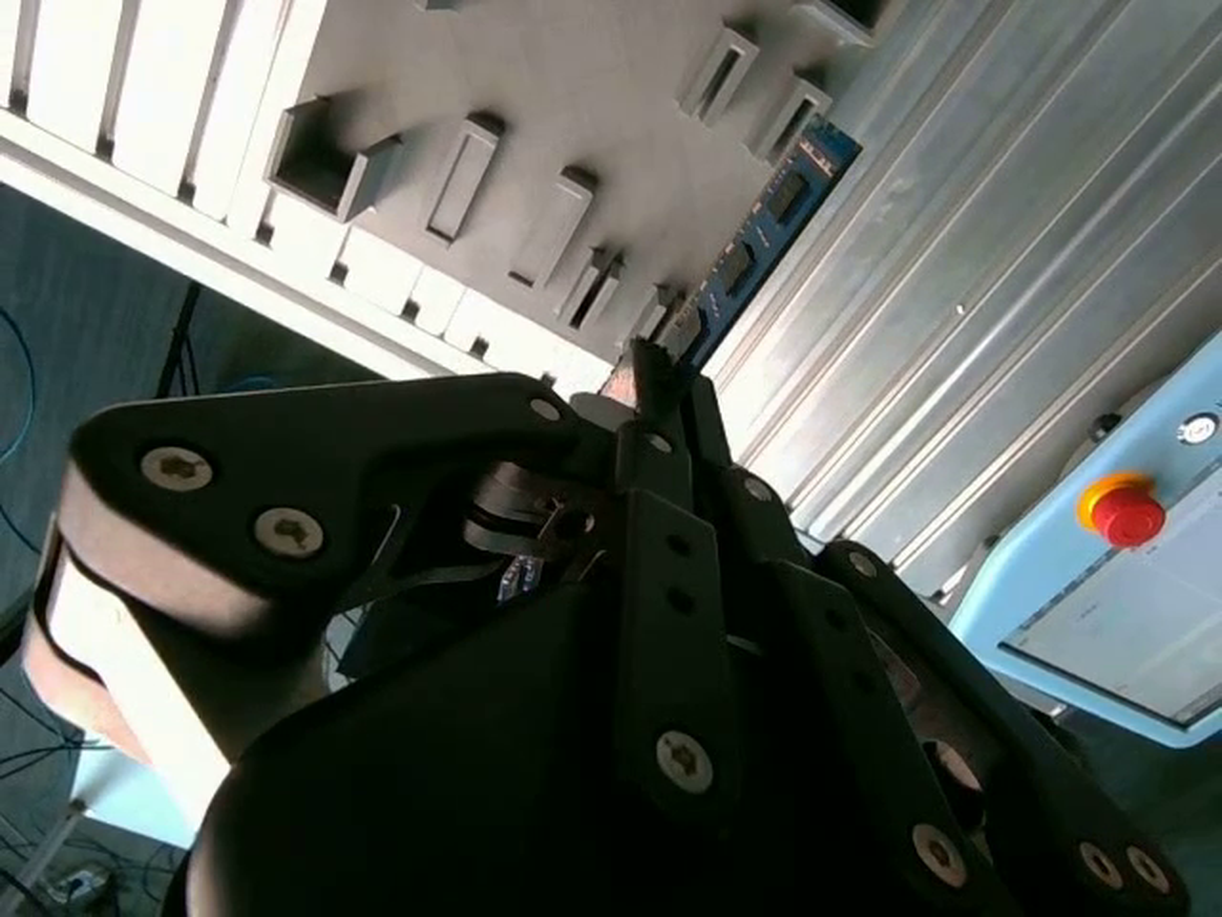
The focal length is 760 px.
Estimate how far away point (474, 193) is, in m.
0.348
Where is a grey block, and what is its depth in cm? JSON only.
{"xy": [732, 56], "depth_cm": 30.0}
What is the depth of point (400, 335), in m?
0.400
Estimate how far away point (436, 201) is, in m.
0.341
